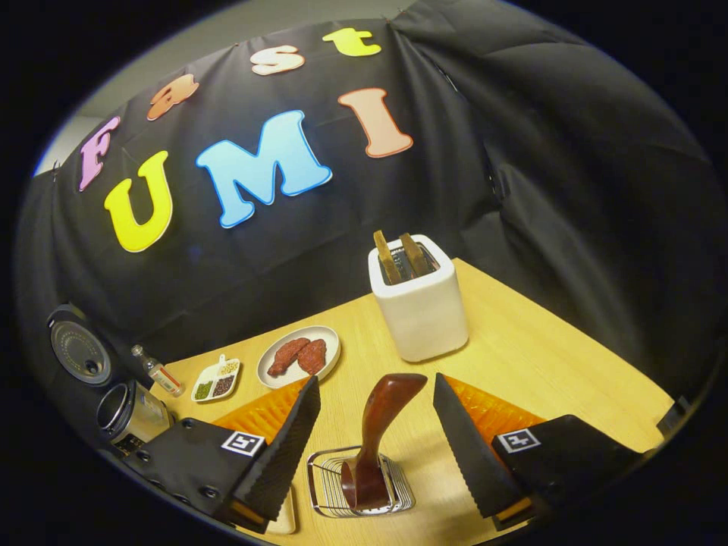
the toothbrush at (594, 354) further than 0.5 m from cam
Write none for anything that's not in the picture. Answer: none
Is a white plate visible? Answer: yes
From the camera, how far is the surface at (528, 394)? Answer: around 0.220 m
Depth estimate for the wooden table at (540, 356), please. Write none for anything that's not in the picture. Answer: around 0.263 m
